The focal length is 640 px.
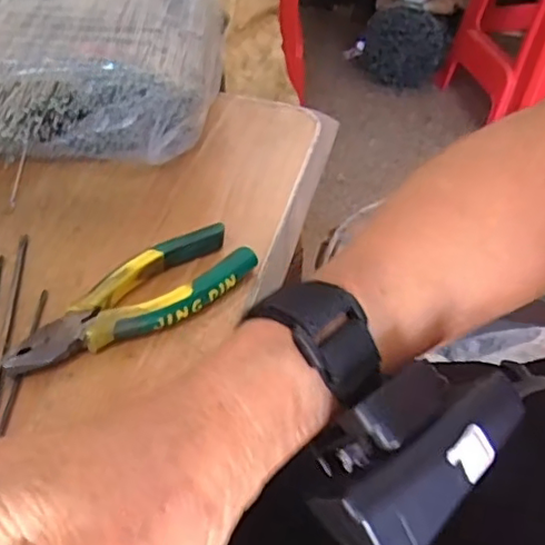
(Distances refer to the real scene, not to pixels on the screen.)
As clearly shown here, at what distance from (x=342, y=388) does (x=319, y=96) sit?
5.069 ft

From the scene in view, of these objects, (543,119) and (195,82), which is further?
(195,82)

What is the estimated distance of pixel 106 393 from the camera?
33.5 cm

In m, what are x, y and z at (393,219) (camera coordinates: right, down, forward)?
(0.042, -0.018, 0.233)

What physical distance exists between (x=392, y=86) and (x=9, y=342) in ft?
5.304

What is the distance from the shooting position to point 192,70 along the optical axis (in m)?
0.467

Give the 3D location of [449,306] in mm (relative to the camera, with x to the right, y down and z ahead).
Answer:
(62, 12, 231)

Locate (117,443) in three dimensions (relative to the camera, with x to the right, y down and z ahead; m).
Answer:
(-0.038, 0.042, 0.153)

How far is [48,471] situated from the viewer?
0.145m

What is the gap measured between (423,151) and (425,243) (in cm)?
150.2

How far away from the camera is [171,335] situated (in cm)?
36.5

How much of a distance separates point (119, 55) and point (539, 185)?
311mm

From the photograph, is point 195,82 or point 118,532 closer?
point 118,532

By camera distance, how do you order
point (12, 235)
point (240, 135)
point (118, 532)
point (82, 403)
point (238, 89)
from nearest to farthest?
point (118, 532)
point (82, 403)
point (12, 235)
point (240, 135)
point (238, 89)

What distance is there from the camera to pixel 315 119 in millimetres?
529

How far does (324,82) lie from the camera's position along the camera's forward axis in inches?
66.71

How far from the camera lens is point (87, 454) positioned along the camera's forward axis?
15.0 cm

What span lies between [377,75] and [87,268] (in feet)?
5.039

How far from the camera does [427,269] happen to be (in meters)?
0.223

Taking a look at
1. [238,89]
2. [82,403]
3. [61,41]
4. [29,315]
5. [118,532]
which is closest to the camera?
[118,532]

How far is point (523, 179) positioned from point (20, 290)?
0.941 feet

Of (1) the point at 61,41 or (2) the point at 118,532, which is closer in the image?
(2) the point at 118,532

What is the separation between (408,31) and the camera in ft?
5.803
